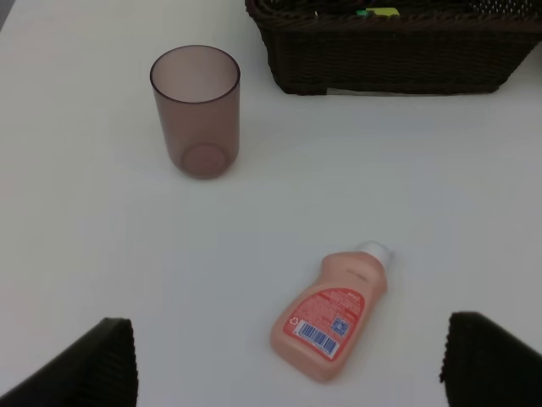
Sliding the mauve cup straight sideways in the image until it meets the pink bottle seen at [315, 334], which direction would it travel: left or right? right
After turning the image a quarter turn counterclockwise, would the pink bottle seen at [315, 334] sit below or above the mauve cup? above
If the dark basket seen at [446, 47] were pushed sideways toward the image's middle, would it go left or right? left
